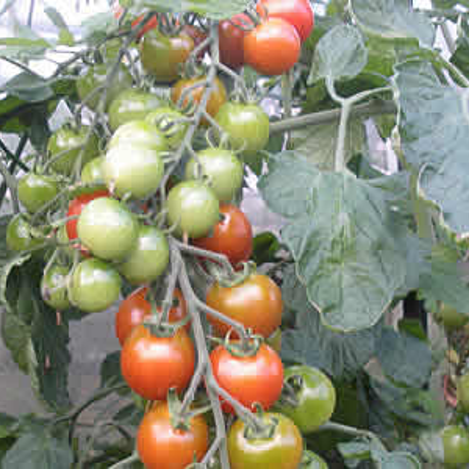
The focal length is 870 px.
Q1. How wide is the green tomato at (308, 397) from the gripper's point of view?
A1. about 3.1 cm

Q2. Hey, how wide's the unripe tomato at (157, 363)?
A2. about 2.9 cm

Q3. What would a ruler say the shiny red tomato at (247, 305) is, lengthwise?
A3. about 3.1 cm

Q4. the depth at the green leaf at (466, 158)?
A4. about 36.9 cm

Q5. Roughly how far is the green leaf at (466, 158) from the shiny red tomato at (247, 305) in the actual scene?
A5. about 11.1 cm

